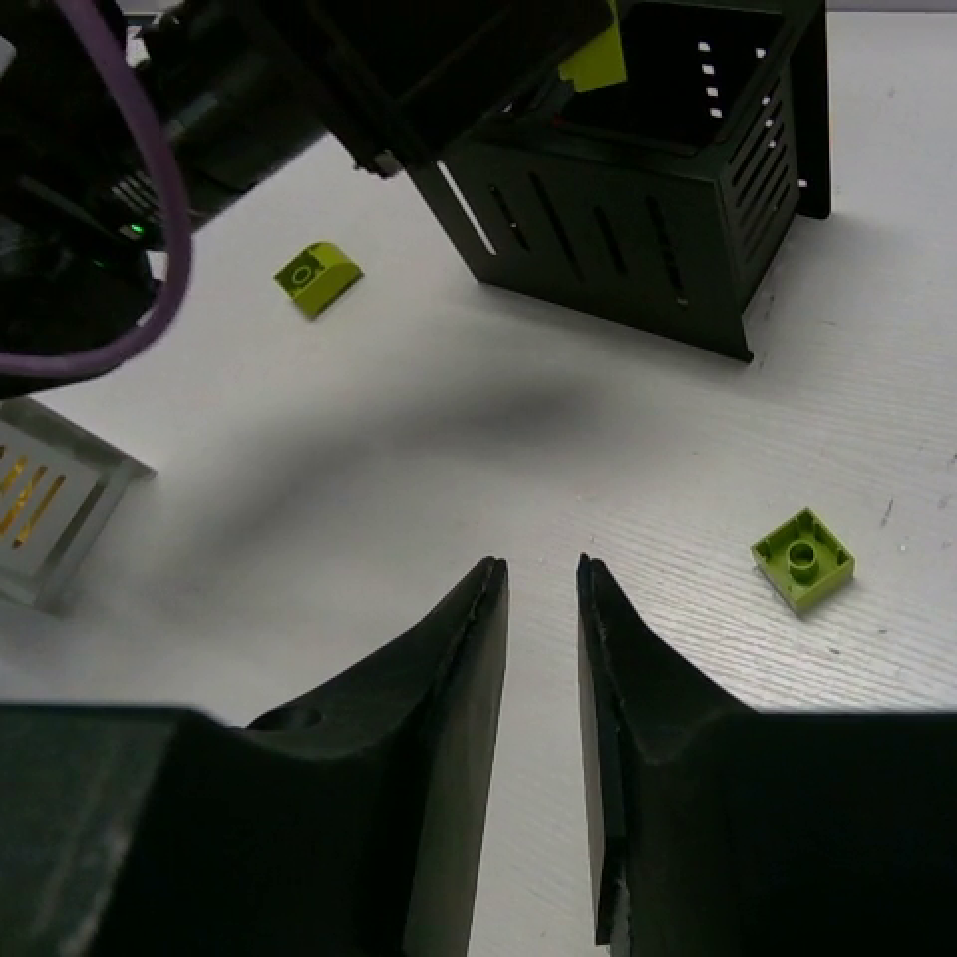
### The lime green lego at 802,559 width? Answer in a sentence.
The real width of the lime green lego at 802,559 is roughly 3.4 centimeters.

